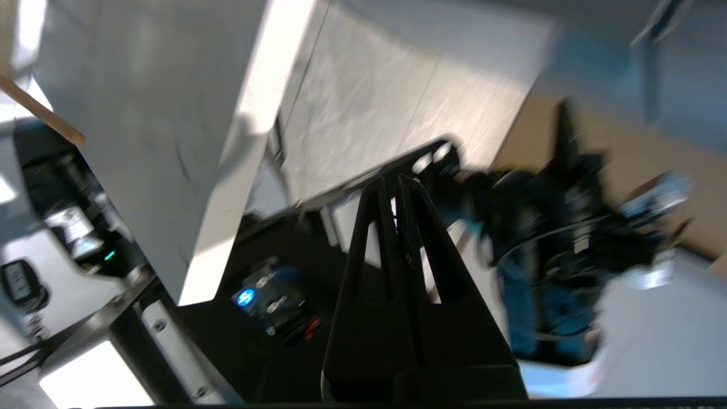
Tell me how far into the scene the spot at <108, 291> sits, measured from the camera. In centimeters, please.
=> Maybe 65.2 cm.
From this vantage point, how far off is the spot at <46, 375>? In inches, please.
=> Estimated at 11.7 in.
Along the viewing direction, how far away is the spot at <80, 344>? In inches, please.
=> Maybe 12.5 in.
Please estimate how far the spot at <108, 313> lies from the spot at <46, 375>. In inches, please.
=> roughly 2.6 in
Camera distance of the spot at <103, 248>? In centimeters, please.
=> About 64.6 cm from the camera.
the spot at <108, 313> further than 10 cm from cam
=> yes
